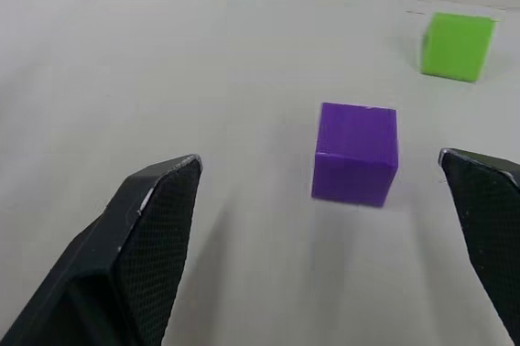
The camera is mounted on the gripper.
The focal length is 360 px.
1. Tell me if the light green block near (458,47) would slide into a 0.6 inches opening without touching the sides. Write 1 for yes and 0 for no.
0
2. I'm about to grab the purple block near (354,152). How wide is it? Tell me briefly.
roughly 1.0 inches
